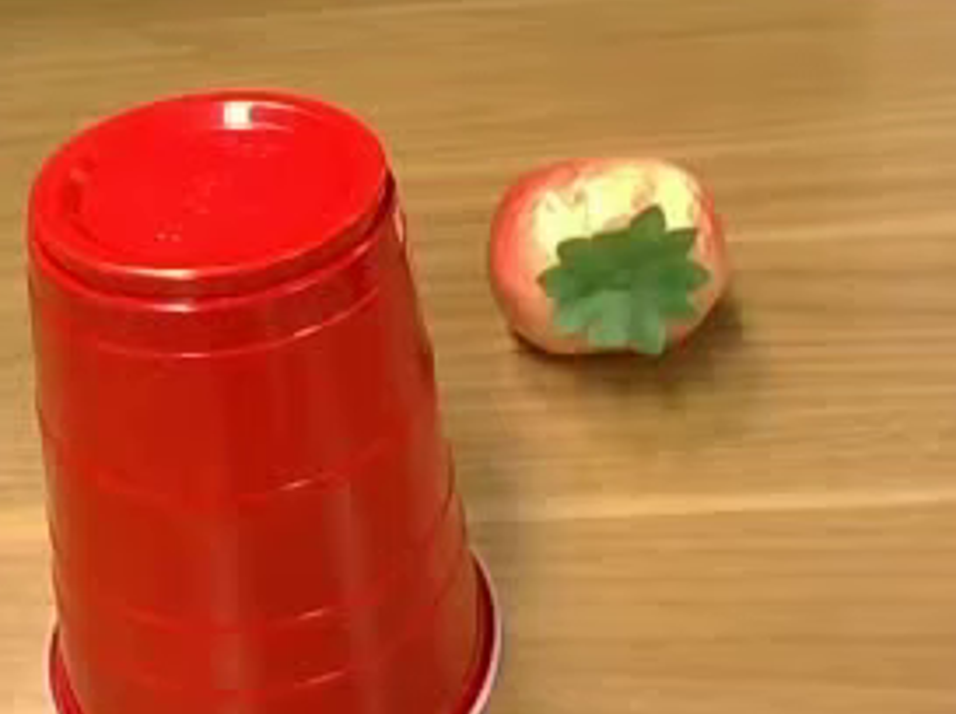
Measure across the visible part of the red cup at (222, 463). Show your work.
Physical size ≈ 6.9 cm
Endpoints: (49, 473), (445, 451)
Size in pixels = √((445 - 49)² + (473 - 451)²) = 397 px
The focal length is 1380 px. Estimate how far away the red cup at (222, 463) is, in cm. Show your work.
Depth = focal length · physical size / size in pixels = 1380 · 6.9 / 397 = 24.0 cm
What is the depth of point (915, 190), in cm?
41.7
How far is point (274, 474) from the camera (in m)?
0.220
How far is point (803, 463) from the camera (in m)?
0.321
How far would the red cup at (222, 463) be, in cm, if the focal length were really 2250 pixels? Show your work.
Depth = focal length · physical size / size in pixels = 2250 · 6.9 / 397 = 39.1 cm
